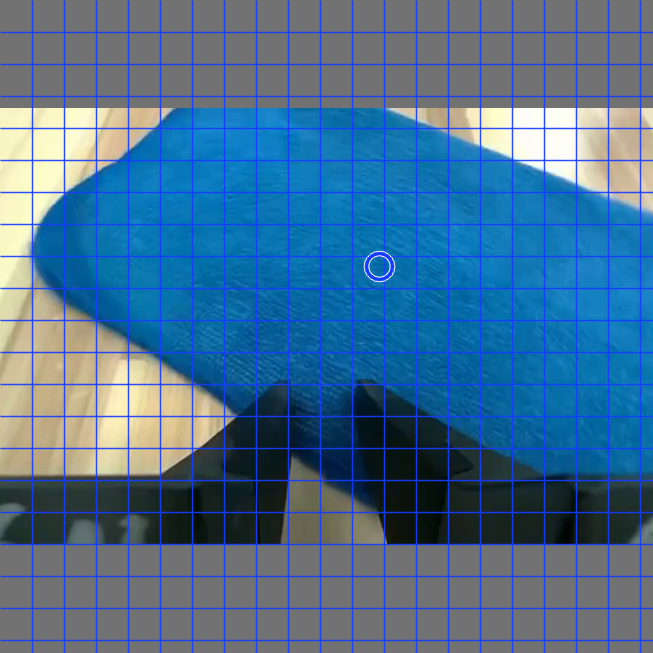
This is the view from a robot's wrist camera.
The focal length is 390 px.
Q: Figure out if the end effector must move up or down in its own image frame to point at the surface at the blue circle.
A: up
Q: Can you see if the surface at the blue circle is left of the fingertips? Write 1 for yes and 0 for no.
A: 0
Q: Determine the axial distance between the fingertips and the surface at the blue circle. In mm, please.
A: 34 mm
